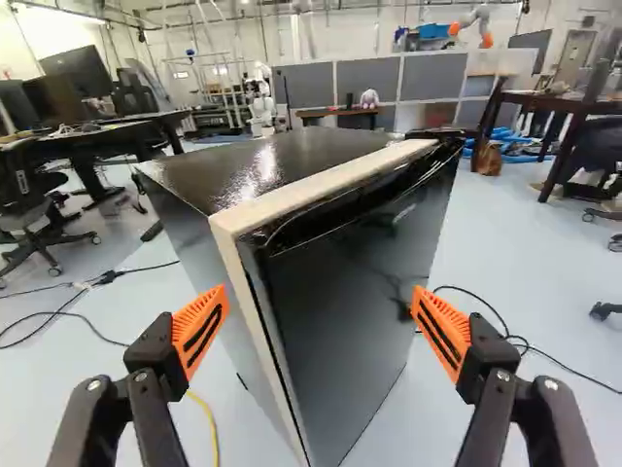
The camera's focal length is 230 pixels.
- depth of the door at pixel x=341, y=321: 0.329m.
- camera-to-pixel x=334, y=320 distance: 0.314m.
- pixel x=105, y=373 z-depth: 0.900m.
